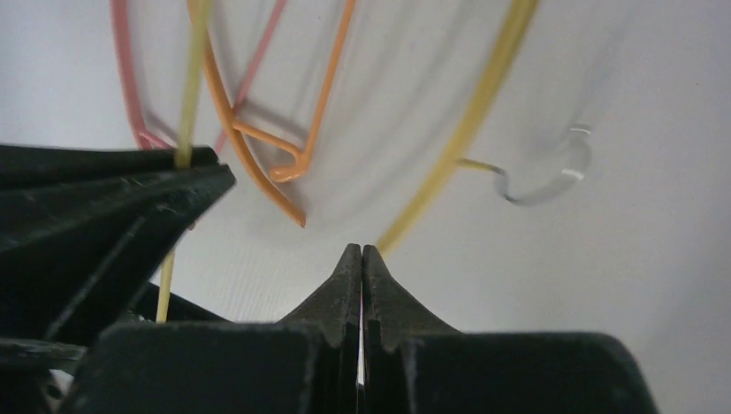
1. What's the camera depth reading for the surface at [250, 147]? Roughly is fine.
about 27 centimeters
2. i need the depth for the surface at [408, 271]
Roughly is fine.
about 28 centimeters
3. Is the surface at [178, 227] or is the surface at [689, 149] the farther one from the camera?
the surface at [689, 149]
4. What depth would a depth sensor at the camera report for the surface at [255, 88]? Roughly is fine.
about 26 centimeters
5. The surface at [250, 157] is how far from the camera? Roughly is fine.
about 27 centimeters
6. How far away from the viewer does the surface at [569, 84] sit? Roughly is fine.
about 21 centimeters
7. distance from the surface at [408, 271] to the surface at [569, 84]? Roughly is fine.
about 16 centimeters
